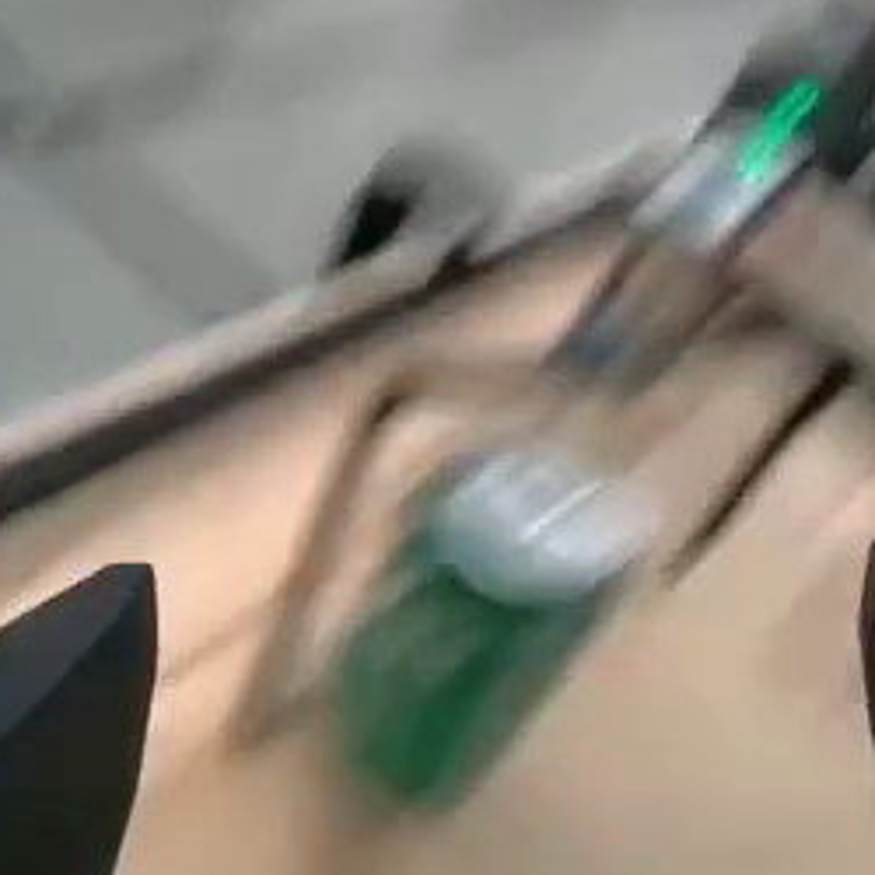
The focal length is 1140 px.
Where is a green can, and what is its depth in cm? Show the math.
Location: (526, 537)
Edge pixels: (388, 563), (559, 679)
Size in the image = sqrt((559 - 388)^2 + (679 - 563)^2) = 207 px
Physical size ≈ 5.7 cm
Depth = focal length * physical size / size in the image = 1140 * 5.7 / 207 = 31.4 cm
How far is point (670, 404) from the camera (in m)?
0.62
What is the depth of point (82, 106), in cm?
222.2
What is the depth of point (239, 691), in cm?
43.2
